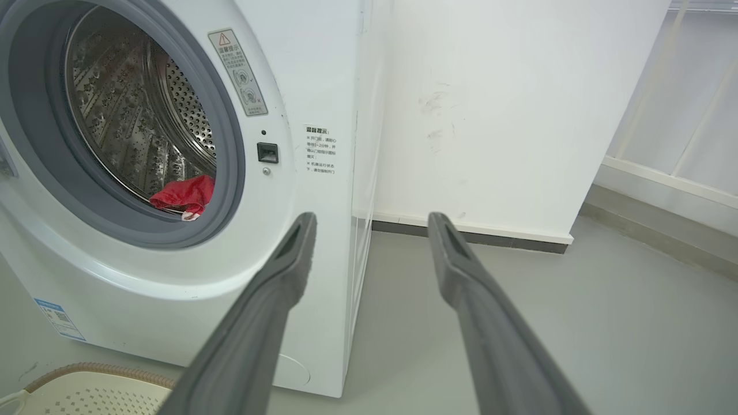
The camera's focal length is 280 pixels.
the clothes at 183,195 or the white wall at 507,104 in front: The clothes.
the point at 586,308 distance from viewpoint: 29.9 inches.
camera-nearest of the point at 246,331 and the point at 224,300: The point at 246,331.
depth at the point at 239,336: 2.5 inches.
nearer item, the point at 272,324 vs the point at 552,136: The point at 272,324.
